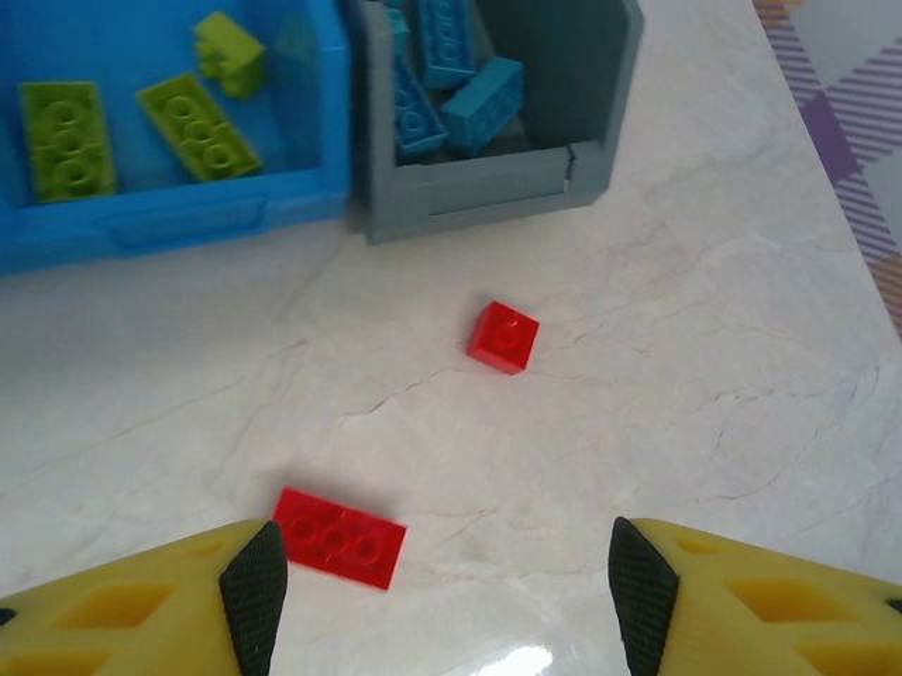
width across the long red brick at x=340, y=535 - 3.2 centimetres
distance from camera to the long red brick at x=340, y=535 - 26.5 centimetres
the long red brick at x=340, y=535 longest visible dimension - 6.3 centimetres
